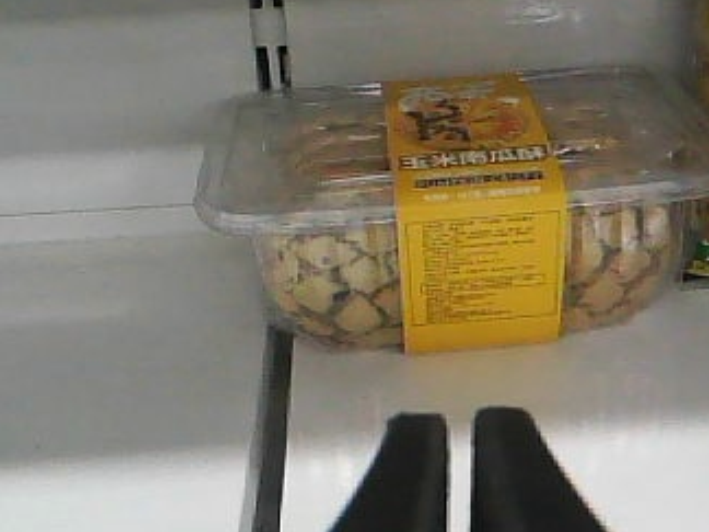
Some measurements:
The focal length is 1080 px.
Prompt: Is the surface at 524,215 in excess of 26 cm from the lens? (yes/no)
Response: yes

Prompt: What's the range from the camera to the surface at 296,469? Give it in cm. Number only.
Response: 44.3

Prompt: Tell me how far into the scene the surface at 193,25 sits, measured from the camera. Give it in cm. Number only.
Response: 58.1

